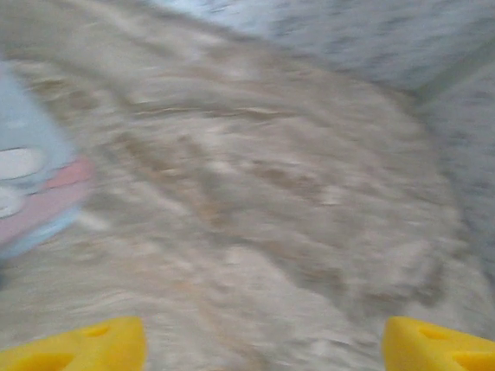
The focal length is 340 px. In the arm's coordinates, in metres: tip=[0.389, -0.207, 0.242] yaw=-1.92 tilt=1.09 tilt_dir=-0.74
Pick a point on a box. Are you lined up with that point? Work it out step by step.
Box: at (16, 173)
Going straight down, the gripper lands at: (88, 368)
Gap right in the picture: about -0.079 m
Gap up in the picture: about 0.101 m
Picture right, in the arm's axes = (cos(yaw), sin(yaw)) = (cos(-1.92), sin(-1.92)) = (-0.342, -0.940)
Picture up, in the arm's axes = (-sin(yaw), cos(yaw)) = (0.940, -0.342)
Move = gap right * picture right + gap up * picture up = -0.079 * (-0.342, -0.940) + 0.101 * (0.940, -0.342) = (0.122, 0.040) m
Target = tip + move = (0.389, -0.207) + (0.122, 0.040) = (0.511, -0.167) m
Distance to move = sqrt(0.122^2 + 0.040^2) = 0.128 m
Lined up (within 0.02 m)? 0.128 >= 0.02, so no
